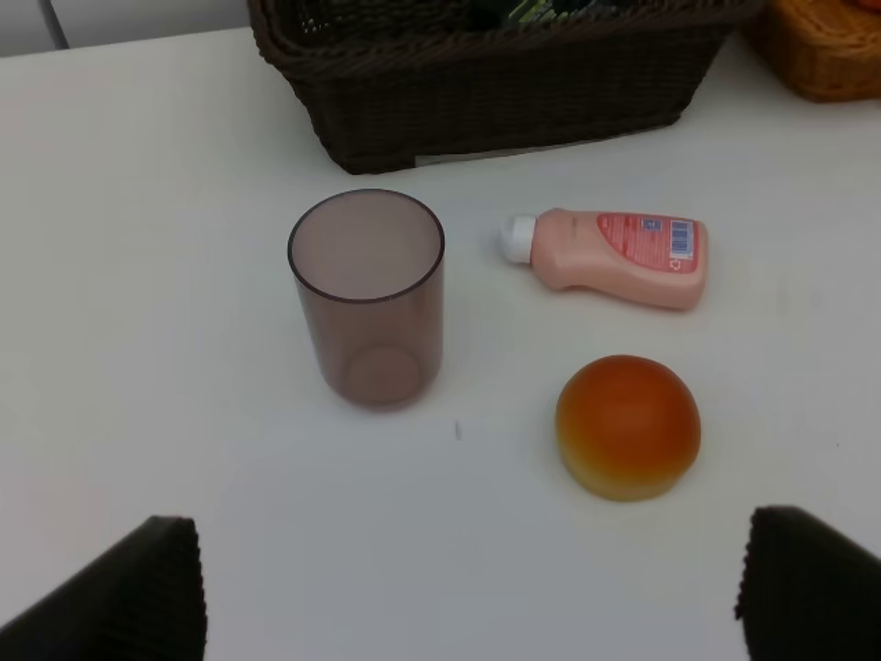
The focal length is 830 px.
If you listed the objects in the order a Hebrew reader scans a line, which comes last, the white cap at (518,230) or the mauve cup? the mauve cup
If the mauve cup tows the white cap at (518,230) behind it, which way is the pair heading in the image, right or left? left
